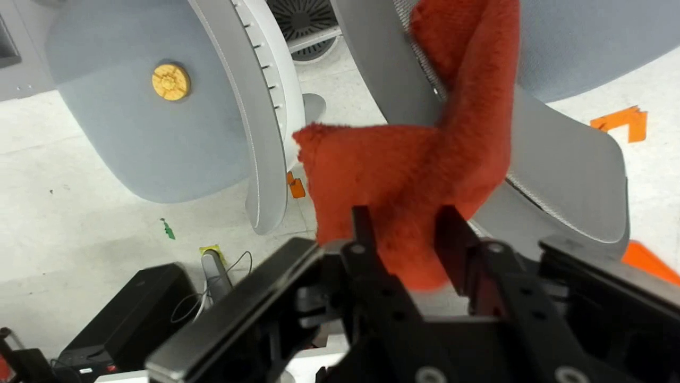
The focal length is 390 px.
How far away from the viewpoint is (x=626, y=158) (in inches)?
45.43

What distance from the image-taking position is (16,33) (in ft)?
2.854

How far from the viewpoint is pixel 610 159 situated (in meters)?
0.416

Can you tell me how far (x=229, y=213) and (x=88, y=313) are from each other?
848 millimetres

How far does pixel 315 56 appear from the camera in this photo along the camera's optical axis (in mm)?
1159

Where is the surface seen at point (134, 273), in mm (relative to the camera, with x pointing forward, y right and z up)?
(1578, -828, -331)

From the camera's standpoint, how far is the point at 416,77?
0.273 m

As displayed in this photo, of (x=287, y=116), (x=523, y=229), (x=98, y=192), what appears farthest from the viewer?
(x=98, y=192)

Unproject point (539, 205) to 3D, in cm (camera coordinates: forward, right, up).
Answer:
(32.0, 16.4, -1.2)

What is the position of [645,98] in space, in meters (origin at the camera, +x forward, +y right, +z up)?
(1.088, 0.853, 0.258)

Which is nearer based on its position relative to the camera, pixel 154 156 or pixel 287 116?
pixel 287 116

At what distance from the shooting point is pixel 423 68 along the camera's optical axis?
10.82 inches

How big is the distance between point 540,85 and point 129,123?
32.27 inches

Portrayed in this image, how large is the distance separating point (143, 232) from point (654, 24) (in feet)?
5.201

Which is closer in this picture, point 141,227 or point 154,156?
point 154,156

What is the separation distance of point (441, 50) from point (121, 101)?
792 millimetres

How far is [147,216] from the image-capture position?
147.2cm

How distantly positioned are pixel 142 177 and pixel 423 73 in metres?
0.811

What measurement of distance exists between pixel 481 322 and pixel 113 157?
0.978 m

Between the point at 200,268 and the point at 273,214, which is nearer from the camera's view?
the point at 273,214

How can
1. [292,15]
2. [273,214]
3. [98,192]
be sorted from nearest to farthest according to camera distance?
[273,214]
[292,15]
[98,192]

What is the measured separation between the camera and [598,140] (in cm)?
43.7

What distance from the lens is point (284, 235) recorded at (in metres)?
1.440
